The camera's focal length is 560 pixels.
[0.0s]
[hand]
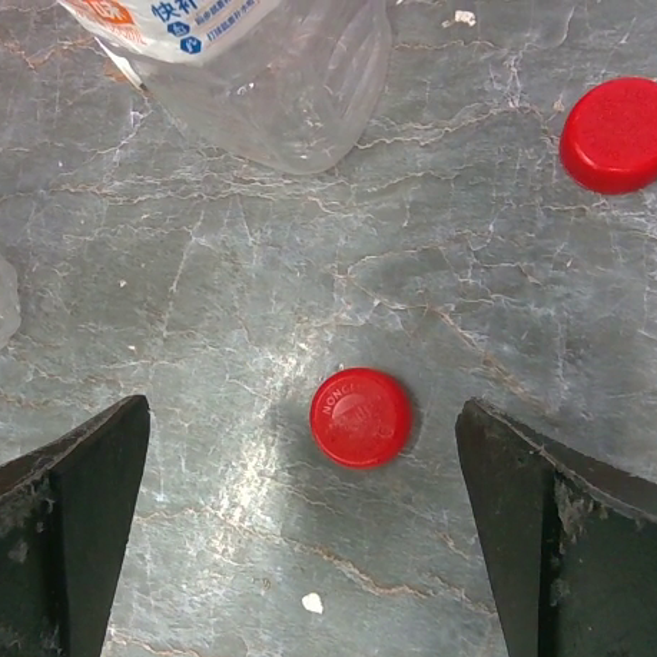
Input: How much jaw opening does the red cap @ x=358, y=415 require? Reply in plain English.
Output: About 32 millimeters, judging by the image.
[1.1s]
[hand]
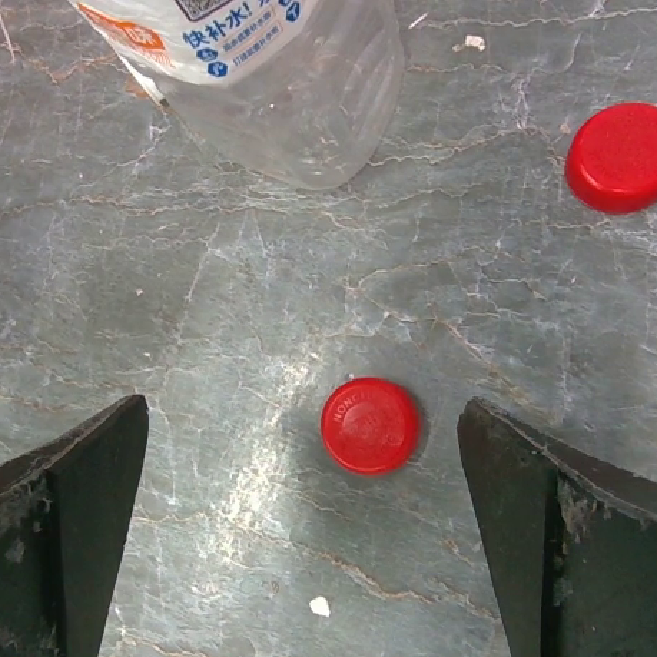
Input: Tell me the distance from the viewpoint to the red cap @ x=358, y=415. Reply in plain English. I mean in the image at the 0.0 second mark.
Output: 174 millimeters or so.
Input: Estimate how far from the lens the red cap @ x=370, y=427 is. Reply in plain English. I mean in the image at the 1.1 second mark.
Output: The depth is 179 millimeters.
